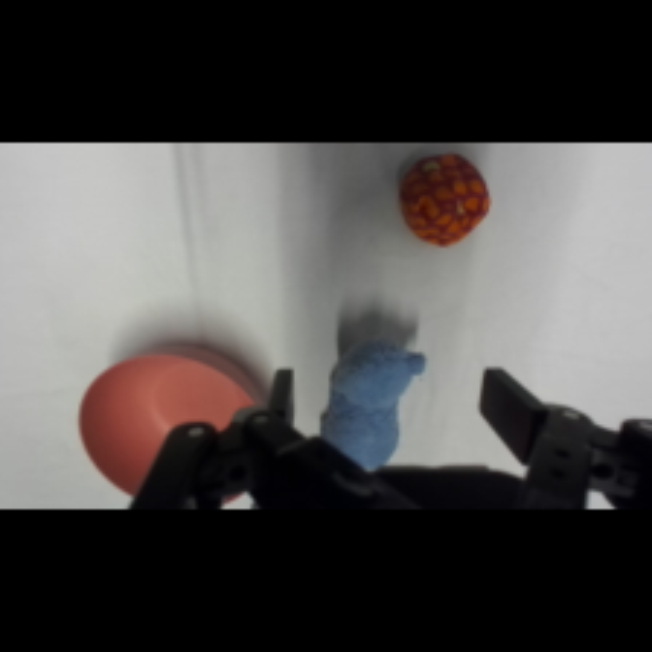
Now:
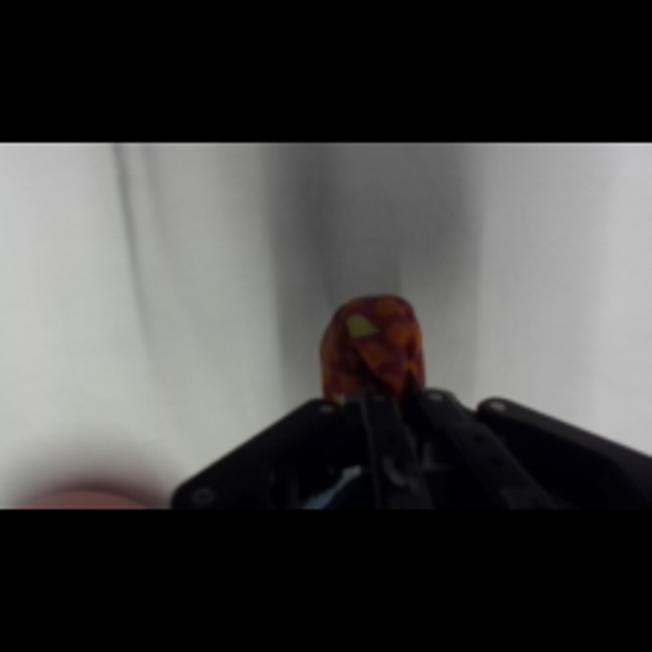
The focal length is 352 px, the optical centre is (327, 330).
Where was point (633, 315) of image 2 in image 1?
[629, 233]
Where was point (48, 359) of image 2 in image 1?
[159, 241]
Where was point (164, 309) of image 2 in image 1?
[252, 205]
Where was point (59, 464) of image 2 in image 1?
[165, 325]
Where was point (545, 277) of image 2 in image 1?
[564, 196]
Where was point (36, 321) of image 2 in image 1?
[151, 209]
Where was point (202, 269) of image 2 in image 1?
[285, 172]
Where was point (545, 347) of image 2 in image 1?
[553, 256]
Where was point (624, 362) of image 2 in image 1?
[614, 272]
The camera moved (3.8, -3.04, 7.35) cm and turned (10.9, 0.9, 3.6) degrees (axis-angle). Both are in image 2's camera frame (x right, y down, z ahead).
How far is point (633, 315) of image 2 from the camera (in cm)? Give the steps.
Match in image 1: (629, 233)
Lens distortion: small
With the camera's turn undone = (629, 233) rotated by (-10.9, -0.9, -3.6) degrees = (604, 286)
Shift in x = 604 - 633 = -29 px
Pixels from centre = 604 - 327 = 277 px
Depth = (focal length * move right - pixels from centre * move ahead) / shift = (352 * 3.8 - 277 * 7.35) / (-29) = (1337.6 - 2035.95) / (-29) = -698.35 / (-29) = 24.1 cm
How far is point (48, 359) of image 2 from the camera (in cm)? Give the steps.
Match in image 1: (159, 241)
Lens distortion: small
With the camera's turn undone = (159, 241) rotated by (-10.9, -0.9, -3.6) degrees = (154, 320)
Shift in x = 154 - 48 = 106 px
Pixels from centre = 154 - 327 = -173 px
Depth = (focal length * move right - pixels from centre * move ahead) / shift = (352 * 3.8 - (-173) * 7.35) / 106 = (1337.6 - (-1271.55)) / 106 = 2609.15 / 106 = 24.6 cm
